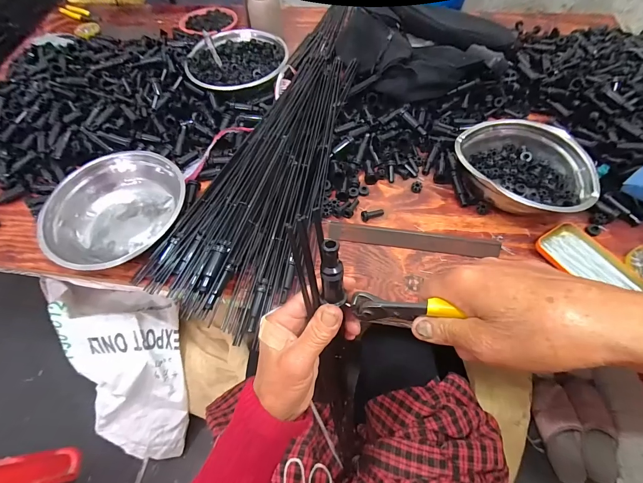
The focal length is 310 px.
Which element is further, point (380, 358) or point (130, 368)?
point (130, 368)

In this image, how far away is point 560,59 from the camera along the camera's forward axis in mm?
693

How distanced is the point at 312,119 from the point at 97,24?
86.8 centimetres

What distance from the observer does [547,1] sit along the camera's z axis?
5.221ft

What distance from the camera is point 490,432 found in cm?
48.2

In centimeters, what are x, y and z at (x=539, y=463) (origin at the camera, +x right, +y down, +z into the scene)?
(67.7, 68.9, 97.6)

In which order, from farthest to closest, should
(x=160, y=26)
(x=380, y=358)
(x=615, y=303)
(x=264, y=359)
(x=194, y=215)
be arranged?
(x=160, y=26) → (x=380, y=358) → (x=194, y=215) → (x=264, y=359) → (x=615, y=303)

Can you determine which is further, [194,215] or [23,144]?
[23,144]

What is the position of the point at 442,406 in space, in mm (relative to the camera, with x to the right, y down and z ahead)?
(176, 240, 457)

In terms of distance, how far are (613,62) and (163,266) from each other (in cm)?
96.3

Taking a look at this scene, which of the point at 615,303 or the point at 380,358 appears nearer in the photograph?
the point at 615,303

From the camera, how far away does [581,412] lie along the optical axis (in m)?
0.988

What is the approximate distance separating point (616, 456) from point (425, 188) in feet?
3.612

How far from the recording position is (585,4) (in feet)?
4.836

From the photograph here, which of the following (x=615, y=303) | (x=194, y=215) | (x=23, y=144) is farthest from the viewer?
(x=23, y=144)

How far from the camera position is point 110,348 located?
2.680 ft

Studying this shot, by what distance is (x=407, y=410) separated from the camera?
1.568 ft

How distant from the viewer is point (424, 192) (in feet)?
1.861

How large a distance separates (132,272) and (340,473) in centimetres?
46.2

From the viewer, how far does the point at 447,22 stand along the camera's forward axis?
2.384 feet

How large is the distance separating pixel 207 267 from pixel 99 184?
29.4 centimetres

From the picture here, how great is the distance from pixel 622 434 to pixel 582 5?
1.815m

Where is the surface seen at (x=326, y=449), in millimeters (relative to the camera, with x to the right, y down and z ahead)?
(9, 343, 521)
